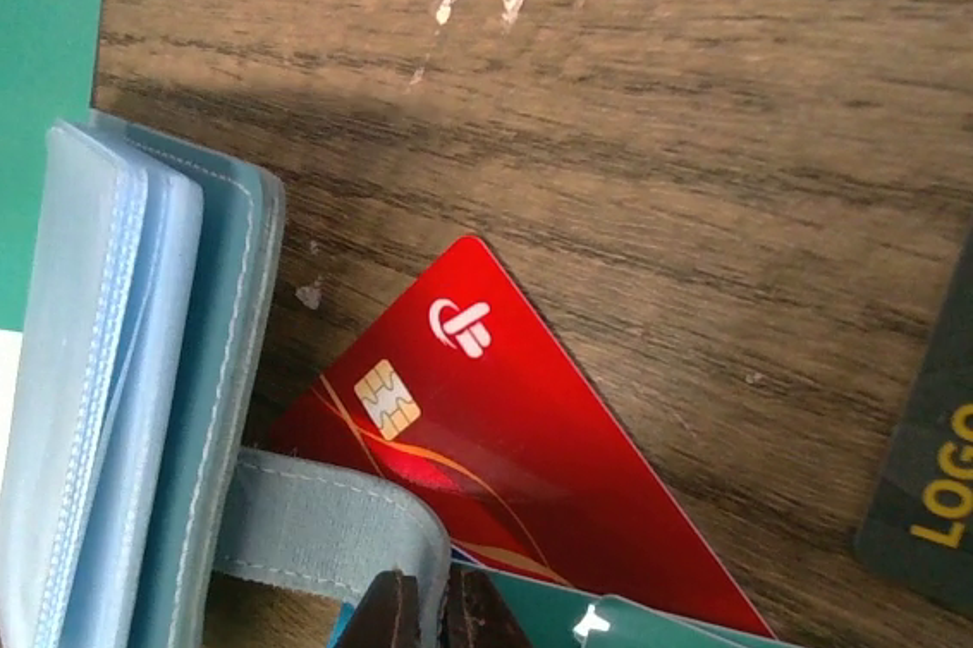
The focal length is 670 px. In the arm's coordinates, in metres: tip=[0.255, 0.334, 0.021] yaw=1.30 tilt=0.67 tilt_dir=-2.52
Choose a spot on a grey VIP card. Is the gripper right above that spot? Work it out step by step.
Grey VIP card: at (913, 540)
Spot straight below the gripper: (430, 611)
Error right in the image ~ 0.057 m
Error up in the image ~ 0.017 m
Image right, in the arm's axes = (cos(yaw), sin(yaw)) = (cos(1.30), sin(1.30)) = (0.267, 0.964)
Image up, in the arm's axes = (-sin(yaw), cos(yaw)) = (-0.964, 0.267)
Move = error right * image right + error up * image up = 0.057 * (0.267, 0.964) + 0.017 * (-0.964, 0.267) = (-0.001, 0.059) m
New position = tip + move = (0.255, 0.334) + (-0.001, 0.059) = (0.254, 0.393) m
Length of the move = sqrt((-0.001)**2 + 0.059**2) = 0.059 m
Lined up (within 0.02 m)? 0.059 >= 0.02, so no
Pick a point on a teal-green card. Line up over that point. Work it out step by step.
Teal-green card: at (0, 26)
Spot straight below the gripper: (430, 611)
Error right in the image ~ -0.096 m
Error up in the image ~ 0.102 m
Image right, in the arm's axes = (cos(yaw), sin(yaw)) = (cos(1.30), sin(1.30)) = (0.267, 0.964)
Image up, in the arm's axes = (-sin(yaw), cos(yaw)) = (-0.964, 0.267)
Move = error right * image right + error up * image up = -0.096 * (0.267, 0.964) + 0.102 * (-0.964, 0.267) = (-0.124, -0.065) m
New position = tip + move = (0.255, 0.334) + (-0.124, -0.065) = (0.131, 0.269) m
Length of the move = sqrt((-0.124)**2 + (-0.065)**2) = 0.140 m
Lined up before moving (within 0.02 m)? 0.140 >= 0.02, so no
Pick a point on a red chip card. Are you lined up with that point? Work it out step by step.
Red chip card: at (459, 403)
Spot straight below the gripper: (430, 611)
Error right in the image ~ 0.001 m
Error up in the image ~ 0.029 m
Image right, in the arm's axes = (cos(yaw), sin(yaw)) = (cos(1.30), sin(1.30)) = (0.267, 0.964)
Image up, in the arm's axes = (-sin(yaw), cos(yaw)) = (-0.964, 0.267)
Move = error right * image right + error up * image up = 0.001 * (0.267, 0.964) + 0.029 * (-0.964, 0.267) = (-0.028, 0.009) m
New position = tip + move = (0.255, 0.334) + (-0.028, 0.009) = (0.227, 0.343) m
Length of the move = sqrt((-0.028)**2 + 0.009**2) = 0.029 m
Lined up (within 0.02 m)? 0.029 >= 0.02, so no
